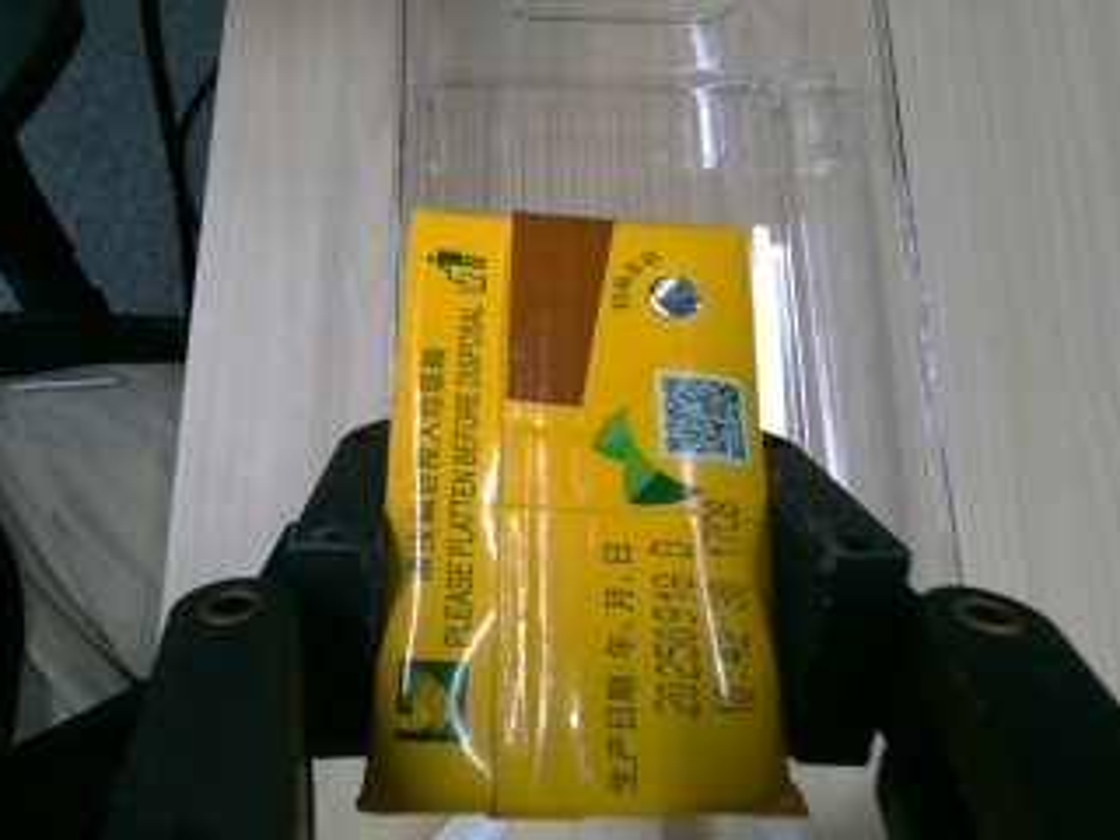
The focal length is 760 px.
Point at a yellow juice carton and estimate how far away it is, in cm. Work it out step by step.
Position in the image: (575, 701)
Endpoints: (388, 510), (765, 521)
Apparent size = √((765 − 388)² + (521 − 510)²) = 377 px
Physical size ≈ 4.0 cm
Depth = focal length × physical size ÷ apparent size = 760 × 4.0 ÷ 377 = 8.1 cm
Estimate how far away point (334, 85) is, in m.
0.321
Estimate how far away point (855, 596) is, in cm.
7.0
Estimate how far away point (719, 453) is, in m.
0.082
